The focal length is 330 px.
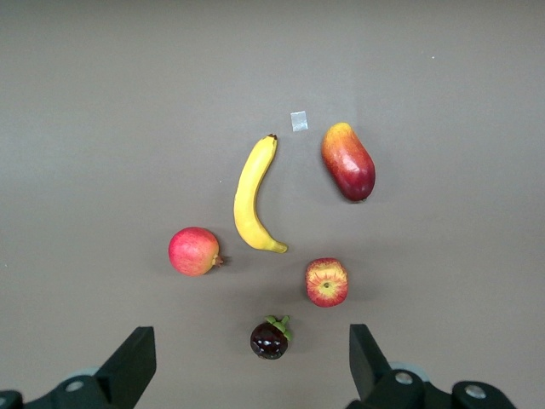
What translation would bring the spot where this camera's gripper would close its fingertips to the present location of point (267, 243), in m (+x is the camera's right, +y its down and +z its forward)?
(-0.001, -0.006, 0.363)

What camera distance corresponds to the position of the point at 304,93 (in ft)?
1.73

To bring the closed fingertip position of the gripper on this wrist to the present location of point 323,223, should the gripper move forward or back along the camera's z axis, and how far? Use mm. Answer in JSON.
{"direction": "forward", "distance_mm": 380}

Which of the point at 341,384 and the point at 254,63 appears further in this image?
the point at 341,384

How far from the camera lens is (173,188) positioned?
556 mm

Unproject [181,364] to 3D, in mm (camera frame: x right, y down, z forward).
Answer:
(-167, 278, 585)

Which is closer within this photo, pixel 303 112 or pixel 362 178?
pixel 362 178

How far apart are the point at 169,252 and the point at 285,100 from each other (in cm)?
30.3

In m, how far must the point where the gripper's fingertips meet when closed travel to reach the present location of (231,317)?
0.43

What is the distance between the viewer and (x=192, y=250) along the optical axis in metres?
0.50

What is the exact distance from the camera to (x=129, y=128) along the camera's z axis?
55.2 centimetres

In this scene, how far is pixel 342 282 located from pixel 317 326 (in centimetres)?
12.1

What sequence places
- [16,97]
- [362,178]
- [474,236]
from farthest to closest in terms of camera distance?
[16,97] > [474,236] > [362,178]

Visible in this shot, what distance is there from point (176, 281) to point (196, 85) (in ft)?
1.09

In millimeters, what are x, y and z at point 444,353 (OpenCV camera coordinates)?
(284, 243, 548)

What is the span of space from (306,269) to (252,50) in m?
0.37

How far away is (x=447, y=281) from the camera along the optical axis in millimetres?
537

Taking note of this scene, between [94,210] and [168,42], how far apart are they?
0.31m

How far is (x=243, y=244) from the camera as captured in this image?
0.56m

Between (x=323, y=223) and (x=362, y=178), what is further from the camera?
(x=323, y=223)

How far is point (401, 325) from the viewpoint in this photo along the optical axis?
549mm

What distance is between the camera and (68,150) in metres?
0.56

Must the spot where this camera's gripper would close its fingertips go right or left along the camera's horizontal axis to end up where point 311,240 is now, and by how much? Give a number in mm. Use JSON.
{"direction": "right", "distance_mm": 70}

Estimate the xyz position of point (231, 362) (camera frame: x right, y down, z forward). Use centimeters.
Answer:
(-7.7, 27.1, 57.8)

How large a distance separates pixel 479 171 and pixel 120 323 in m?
0.66

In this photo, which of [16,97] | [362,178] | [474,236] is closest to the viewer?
[362,178]

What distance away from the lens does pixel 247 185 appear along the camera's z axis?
51.4 cm
